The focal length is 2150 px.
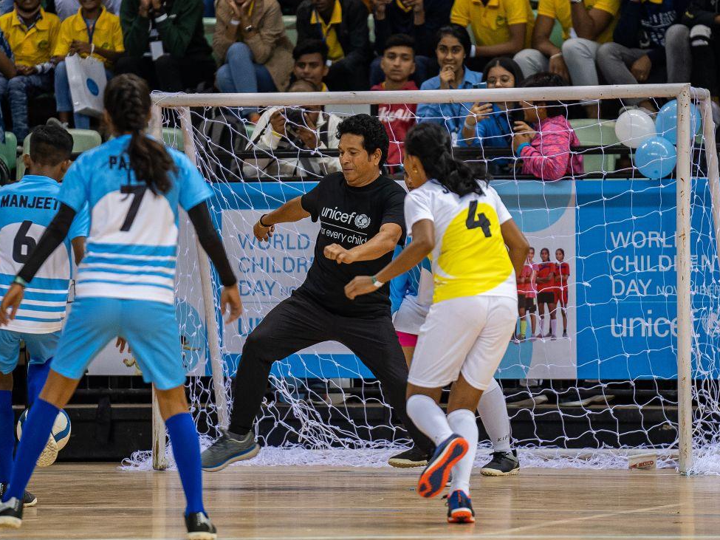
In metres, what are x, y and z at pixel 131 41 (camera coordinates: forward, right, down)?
(21.63, -2.30, -2.29)

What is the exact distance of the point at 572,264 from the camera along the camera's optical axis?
16187mm

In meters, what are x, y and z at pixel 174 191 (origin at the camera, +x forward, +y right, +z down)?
(9.23, -0.80, -0.34)

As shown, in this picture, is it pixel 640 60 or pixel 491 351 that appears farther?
pixel 640 60

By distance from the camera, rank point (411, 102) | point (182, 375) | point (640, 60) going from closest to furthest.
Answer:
point (182, 375), point (411, 102), point (640, 60)

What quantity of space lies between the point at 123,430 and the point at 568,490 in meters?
5.45

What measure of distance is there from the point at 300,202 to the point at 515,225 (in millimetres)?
2881

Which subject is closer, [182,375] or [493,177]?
[182,375]

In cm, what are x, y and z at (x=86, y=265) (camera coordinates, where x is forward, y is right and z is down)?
(906, -115, -2)

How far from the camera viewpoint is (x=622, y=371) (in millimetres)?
15893

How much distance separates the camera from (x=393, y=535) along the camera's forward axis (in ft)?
30.3

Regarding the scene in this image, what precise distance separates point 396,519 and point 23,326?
272 centimetres

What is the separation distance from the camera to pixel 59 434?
520 inches

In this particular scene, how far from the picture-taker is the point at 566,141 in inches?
648

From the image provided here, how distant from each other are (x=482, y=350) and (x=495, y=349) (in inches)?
2.7

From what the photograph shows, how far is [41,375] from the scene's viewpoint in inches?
483

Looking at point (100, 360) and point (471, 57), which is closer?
point (100, 360)

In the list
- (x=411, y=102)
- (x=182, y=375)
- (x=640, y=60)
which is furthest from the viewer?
(x=640, y=60)

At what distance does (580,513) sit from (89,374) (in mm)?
7192

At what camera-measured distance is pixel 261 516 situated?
35.1ft

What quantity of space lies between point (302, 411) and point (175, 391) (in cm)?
777

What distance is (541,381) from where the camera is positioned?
656 inches

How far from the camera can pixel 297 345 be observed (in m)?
13.2
